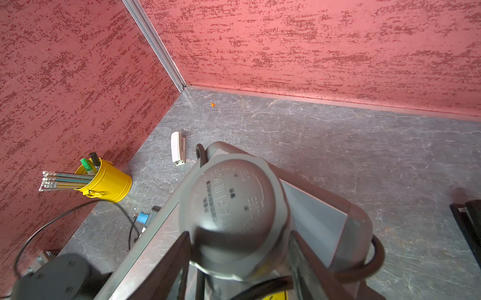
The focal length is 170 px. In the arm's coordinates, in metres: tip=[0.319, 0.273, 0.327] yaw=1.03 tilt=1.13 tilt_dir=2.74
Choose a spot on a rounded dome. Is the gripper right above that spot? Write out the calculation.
Rounded dome: pixel (234, 215)
Going straight down, the gripper lands at: (238, 242)
Gap right in the picture ≈ 0.003 m
Gap up in the picture ≈ 0.009 m
Picture right, in the arm's axes = (cos(yaw), sin(yaw)) = (cos(1.03), sin(1.03)) = (0.515, 0.857)
Picture up, in the arm's axes = (-sin(yaw), cos(yaw)) = (-0.857, 0.515)
Move = gap right · picture right + gap up · picture up = 0.003 · (0.515, 0.857) + 0.009 · (-0.857, 0.515) = (-0.006, 0.007) m
New position = tip + move = (0.319, 0.273) + (-0.006, 0.007) = (0.313, 0.280) m
Distance to move = √((-0.006)² + 0.007²) = 0.009 m
Lined up (within 0.02 m)? 0.009 < 0.02, so yes
